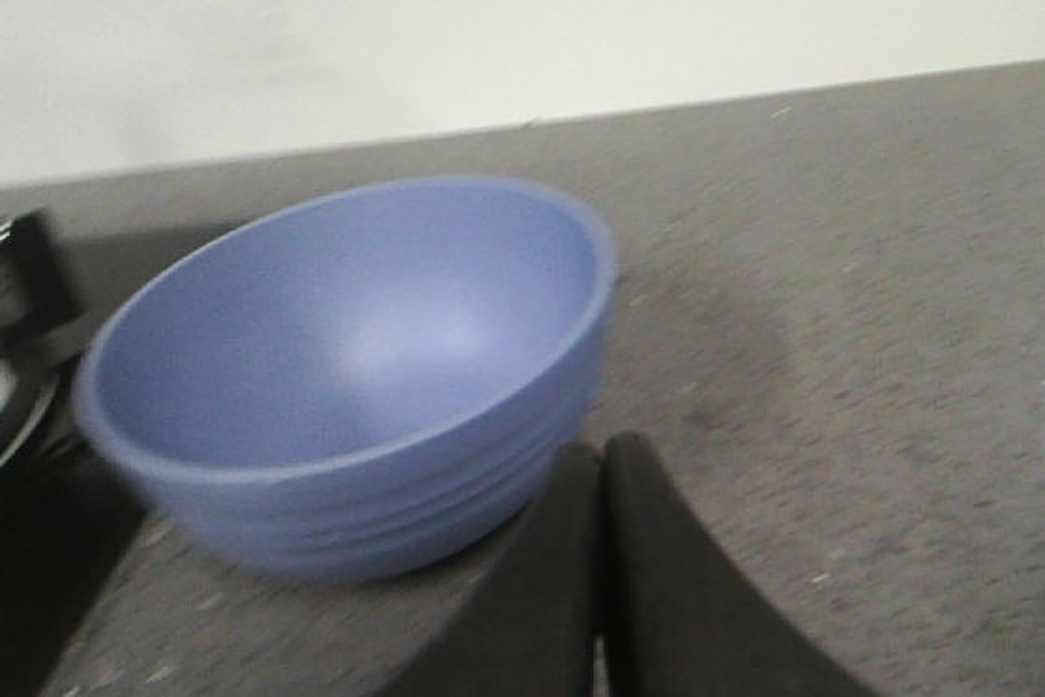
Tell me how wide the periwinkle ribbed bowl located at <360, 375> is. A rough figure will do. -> The span of the periwinkle ribbed bowl located at <360, 375> from edge to edge is 13 cm.
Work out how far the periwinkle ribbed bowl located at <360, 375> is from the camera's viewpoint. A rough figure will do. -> The periwinkle ribbed bowl located at <360, 375> appears at a camera distance of 33 cm.
